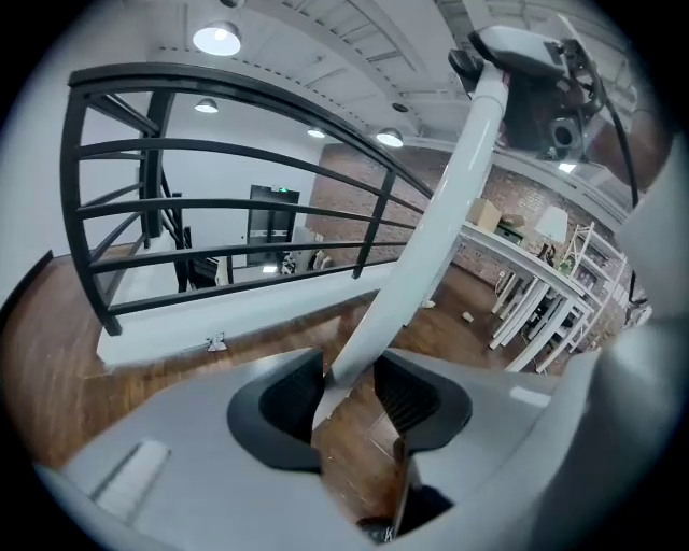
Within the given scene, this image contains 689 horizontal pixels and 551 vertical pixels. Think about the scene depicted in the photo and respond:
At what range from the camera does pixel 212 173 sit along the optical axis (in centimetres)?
345.8

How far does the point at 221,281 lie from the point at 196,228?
2.65 meters

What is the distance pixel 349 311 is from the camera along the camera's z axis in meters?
1.05

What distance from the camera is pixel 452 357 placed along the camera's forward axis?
2.888 ft

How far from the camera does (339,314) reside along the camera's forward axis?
1002mm

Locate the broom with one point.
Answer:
(431, 237)

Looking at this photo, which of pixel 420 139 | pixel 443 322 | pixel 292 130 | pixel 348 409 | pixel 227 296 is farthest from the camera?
pixel 292 130

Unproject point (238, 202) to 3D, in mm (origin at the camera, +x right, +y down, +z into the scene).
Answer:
(-359, -229, 469)

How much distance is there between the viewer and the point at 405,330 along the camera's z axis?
1023 millimetres

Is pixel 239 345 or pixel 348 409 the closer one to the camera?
pixel 348 409

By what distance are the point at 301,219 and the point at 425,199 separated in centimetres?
487.7

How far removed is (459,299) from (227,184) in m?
6.17

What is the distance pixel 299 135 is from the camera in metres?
4.55

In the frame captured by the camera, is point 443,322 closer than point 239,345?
No

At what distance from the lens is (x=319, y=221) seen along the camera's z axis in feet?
19.89

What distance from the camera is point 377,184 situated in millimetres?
4193

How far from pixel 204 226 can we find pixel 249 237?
5.589 ft

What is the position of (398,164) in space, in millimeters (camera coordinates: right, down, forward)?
(335, -660, 874)
